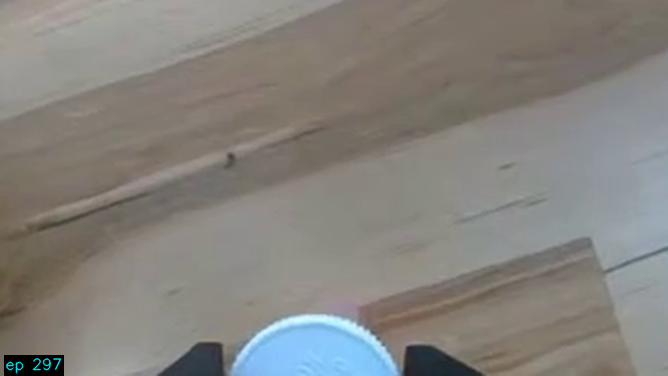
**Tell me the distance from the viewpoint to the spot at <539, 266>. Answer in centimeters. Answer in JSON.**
{"result_cm": 15.5}

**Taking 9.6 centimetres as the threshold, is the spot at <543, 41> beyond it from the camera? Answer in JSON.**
{"result": true}

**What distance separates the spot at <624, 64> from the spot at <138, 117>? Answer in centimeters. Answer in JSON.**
{"result_cm": 10.8}

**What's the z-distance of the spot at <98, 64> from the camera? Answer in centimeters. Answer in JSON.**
{"result_cm": 16.1}

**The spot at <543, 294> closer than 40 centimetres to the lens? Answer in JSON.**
{"result": true}

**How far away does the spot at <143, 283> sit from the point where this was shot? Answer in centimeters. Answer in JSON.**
{"result_cm": 15.7}

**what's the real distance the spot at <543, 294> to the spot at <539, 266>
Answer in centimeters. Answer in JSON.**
{"result_cm": 0.6}

